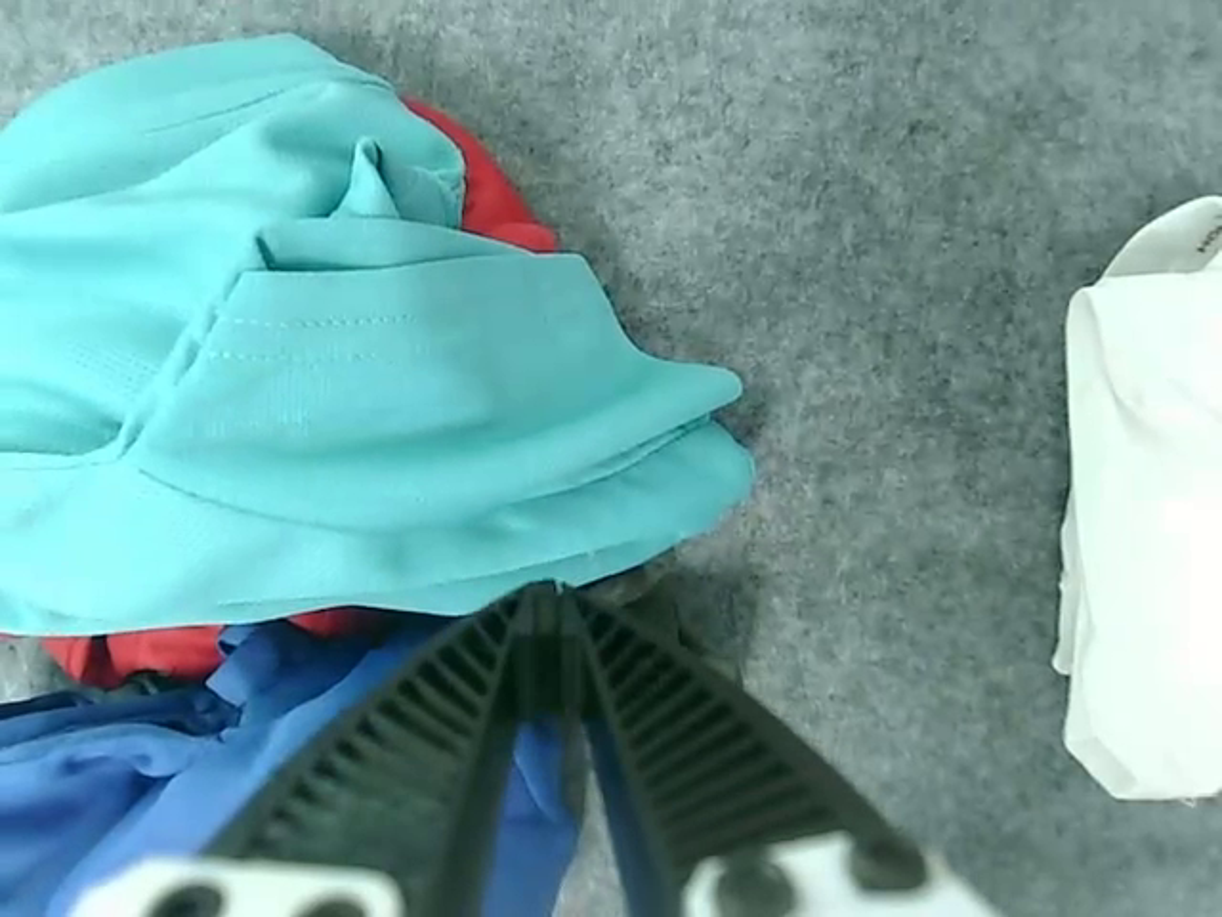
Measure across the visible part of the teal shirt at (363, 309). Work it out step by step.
Real span: about 13.0 cm
Edge pixels: (350, 67), (379, 607)
Span in the image = sqrt((379 - 350)^2 + (607 - 67)^2) = 541 px
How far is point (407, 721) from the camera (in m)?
0.098
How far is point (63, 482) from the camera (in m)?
0.157
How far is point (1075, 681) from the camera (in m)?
0.240
